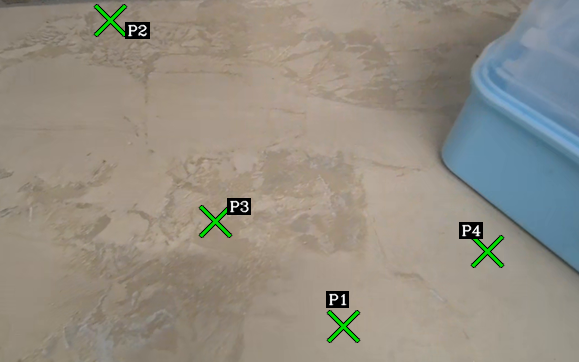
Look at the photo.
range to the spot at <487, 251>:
0.258 meters
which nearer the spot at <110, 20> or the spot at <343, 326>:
the spot at <343, 326>
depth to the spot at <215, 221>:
0.253 meters
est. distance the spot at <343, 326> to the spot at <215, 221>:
0.103 meters
